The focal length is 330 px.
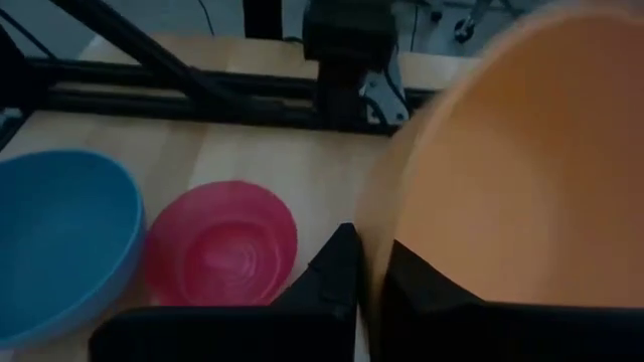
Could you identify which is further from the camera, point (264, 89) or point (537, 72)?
point (264, 89)

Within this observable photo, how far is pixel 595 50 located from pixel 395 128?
27.9cm

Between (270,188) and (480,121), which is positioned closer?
(480,121)

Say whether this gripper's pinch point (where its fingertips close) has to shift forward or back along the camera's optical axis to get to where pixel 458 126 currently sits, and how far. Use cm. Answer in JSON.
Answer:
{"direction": "forward", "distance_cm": 2.5}

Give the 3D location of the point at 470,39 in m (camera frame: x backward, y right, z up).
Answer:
(-2.063, 0.920, 0.907)

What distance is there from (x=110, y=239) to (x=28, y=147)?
0.594ft

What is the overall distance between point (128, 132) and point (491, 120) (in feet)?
1.29

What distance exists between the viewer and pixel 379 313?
0.08 meters

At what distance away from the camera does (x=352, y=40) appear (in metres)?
0.30

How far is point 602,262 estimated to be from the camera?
0.15 m

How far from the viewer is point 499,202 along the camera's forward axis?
15.3 centimetres

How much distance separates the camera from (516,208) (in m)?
0.16

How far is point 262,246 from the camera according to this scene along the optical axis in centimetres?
30.9

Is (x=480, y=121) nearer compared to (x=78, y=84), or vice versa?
(x=480, y=121)

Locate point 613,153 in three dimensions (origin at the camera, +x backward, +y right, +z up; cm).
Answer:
(-14.5, 12.9, 1.3)

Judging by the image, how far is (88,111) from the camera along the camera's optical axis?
393 millimetres

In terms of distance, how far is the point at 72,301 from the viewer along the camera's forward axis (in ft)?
0.87

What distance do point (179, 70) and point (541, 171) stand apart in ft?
1.13

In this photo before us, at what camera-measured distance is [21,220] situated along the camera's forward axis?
272 mm

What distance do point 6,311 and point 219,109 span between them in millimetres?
260

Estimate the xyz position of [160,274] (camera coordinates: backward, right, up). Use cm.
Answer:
(-27.6, -14.0, -7.8)

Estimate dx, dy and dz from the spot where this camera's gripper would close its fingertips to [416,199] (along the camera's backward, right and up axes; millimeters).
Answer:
(-21, 26, 12)

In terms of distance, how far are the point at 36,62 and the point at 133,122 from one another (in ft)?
0.41

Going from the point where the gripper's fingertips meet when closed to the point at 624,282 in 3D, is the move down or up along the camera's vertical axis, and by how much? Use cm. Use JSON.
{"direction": "down", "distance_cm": 2.7}

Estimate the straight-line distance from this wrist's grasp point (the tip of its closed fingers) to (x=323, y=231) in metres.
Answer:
0.22

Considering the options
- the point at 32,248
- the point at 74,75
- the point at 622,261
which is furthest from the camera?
the point at 74,75

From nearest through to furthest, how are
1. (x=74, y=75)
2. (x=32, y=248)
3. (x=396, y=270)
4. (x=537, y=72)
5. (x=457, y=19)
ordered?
(x=396, y=270) → (x=537, y=72) → (x=32, y=248) → (x=74, y=75) → (x=457, y=19)
